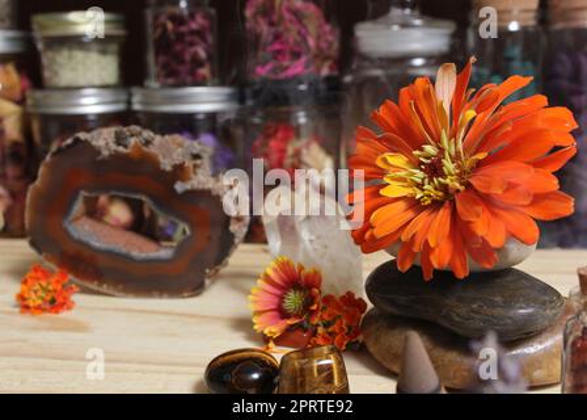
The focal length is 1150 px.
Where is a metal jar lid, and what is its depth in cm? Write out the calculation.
Position in the image: (185, 100)
Endpoints: (131, 100), (237, 99)
Size in pixels = sqrt((237 - 131)^2 + (100 - 99)^2) = 106 px
Actual size ≈ 5.5 cm
Depth = focal length * actual size / size in pixels = 1150 * 5.5 / 106 = 59.7 cm
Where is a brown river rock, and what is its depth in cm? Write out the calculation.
Position in the image: (459, 349)
Endpoints: (364, 339), (558, 360)
Size in pixels = sqrt((558 - 364)^2 + (360 - 339)^2) = 195 px
Actual size ≈ 7.3 cm
Depth = focal length * actual size / size in pixels = 1150 * 7.3 / 195 = 43.1 cm
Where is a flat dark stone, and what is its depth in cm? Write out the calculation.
Position in the image: (468, 301)
Endpoints: (366, 288), (560, 311)
Size in pixels = sqrt((560 - 366)^2 + (311 - 288)^2) = 195 px
Actual size ≈ 7.3 cm
Depth = focal length * actual size / size in pixels = 1150 * 7.3 / 195 = 43.1 cm
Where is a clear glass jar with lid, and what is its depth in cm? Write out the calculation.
Position in the image: (292, 130)
Endpoints: (248, 240), (316, 80)
Size in pixels = sqrt((316 - 248)^2 + (240 - 80)^2) = 174 px
Actual size ≈ 9.1 cm
Depth = focal length * actual size / size in pixels = 1150 * 9.1 / 174 = 60.1 cm
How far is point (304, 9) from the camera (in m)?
0.593
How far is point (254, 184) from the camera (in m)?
0.610
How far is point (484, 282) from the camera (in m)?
0.438
